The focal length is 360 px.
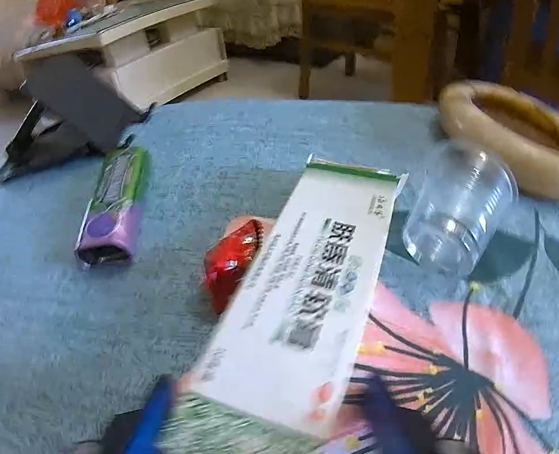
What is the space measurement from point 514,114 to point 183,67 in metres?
1.453

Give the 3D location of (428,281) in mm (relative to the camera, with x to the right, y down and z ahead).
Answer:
(70, 23, 153)

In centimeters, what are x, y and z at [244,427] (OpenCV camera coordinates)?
(-1.0, 5.6, 8.8)

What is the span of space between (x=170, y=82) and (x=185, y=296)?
146.4 cm

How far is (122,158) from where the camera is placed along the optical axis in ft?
0.724

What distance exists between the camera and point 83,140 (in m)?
0.250

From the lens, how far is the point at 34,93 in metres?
0.211

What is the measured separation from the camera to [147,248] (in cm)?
17.9

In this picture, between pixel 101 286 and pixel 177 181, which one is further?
pixel 177 181

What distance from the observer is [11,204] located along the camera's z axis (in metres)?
0.228

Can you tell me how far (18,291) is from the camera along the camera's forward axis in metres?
0.165

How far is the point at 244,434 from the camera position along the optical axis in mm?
86

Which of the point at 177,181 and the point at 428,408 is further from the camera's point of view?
the point at 177,181

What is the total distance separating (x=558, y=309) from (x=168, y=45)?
1560mm

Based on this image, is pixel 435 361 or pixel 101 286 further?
pixel 101 286

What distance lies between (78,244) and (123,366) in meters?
0.076

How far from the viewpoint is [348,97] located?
4.511ft
